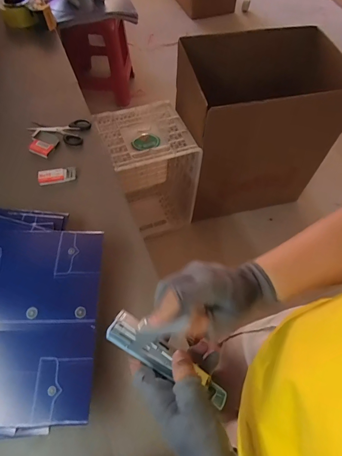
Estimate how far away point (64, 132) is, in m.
0.745
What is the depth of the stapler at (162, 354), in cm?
35.6
